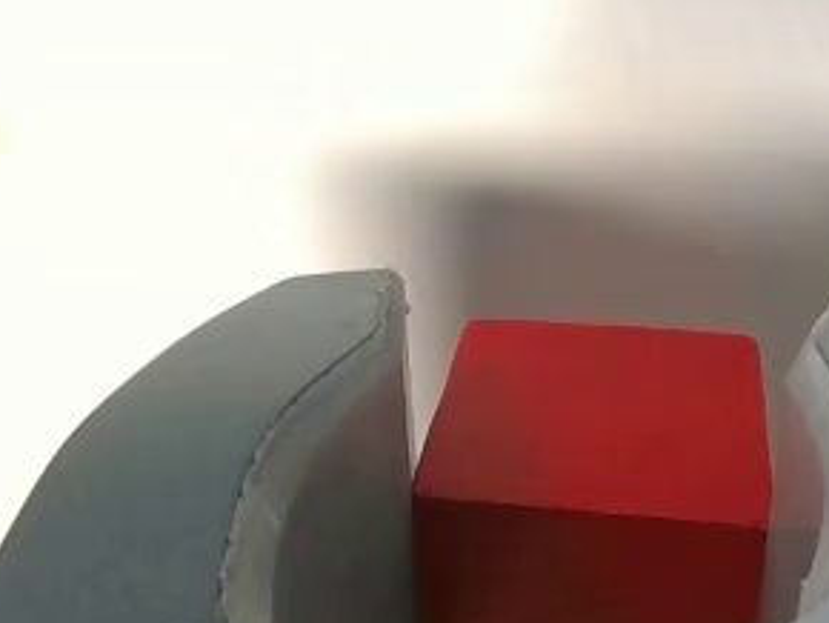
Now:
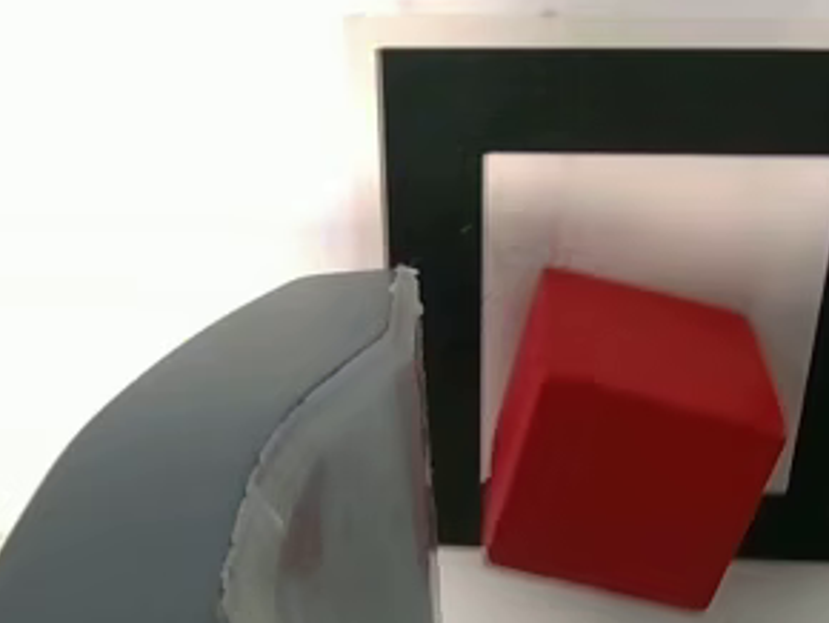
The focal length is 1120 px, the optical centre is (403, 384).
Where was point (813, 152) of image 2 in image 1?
out of view
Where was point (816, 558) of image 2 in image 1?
out of view
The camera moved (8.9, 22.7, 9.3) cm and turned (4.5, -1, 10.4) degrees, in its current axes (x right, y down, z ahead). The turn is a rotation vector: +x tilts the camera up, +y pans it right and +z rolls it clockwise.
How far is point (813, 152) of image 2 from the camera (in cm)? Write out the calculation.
Match in image 1: out of view, so can't triangulate
Estimated depth ≈ 18.8 cm
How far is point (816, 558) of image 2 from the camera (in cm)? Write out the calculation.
Match in image 1: out of view, so can't triangulate
Estimated depth ≈ 23.1 cm
